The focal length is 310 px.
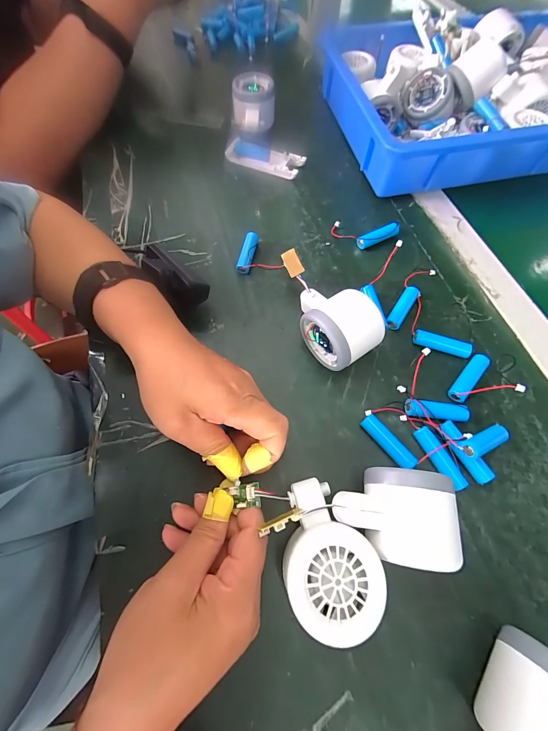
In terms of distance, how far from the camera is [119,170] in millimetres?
400

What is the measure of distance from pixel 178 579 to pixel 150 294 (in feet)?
0.63

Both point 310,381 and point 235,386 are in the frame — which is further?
point 310,381

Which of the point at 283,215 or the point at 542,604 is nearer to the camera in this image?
the point at 542,604

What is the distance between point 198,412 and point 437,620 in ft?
0.71

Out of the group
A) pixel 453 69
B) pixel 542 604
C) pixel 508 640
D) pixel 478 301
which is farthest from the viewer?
pixel 453 69

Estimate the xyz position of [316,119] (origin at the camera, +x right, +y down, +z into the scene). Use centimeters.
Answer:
(6.5, -38.6, 44.8)

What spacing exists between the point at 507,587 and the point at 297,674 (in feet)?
0.52

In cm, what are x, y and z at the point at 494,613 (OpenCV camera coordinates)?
(15.2, 16.7, 23.7)

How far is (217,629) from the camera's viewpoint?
177 mm

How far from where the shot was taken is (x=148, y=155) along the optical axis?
415 millimetres

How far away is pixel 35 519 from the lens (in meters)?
0.23

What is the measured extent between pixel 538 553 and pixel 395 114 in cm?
47.7

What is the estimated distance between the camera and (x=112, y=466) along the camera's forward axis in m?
0.27

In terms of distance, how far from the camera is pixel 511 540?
0.25 metres

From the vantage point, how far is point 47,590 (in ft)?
0.77

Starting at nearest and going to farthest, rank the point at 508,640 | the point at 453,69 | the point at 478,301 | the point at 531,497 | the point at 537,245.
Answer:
the point at 508,640, the point at 531,497, the point at 478,301, the point at 453,69, the point at 537,245

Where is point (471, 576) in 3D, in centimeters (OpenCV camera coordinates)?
(14.1, 14.8, 24.3)

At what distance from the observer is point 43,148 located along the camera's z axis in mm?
371

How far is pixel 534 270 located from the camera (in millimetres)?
517

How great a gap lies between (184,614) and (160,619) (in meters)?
0.01

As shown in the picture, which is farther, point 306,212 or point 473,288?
point 306,212

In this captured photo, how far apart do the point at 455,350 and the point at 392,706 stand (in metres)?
0.26
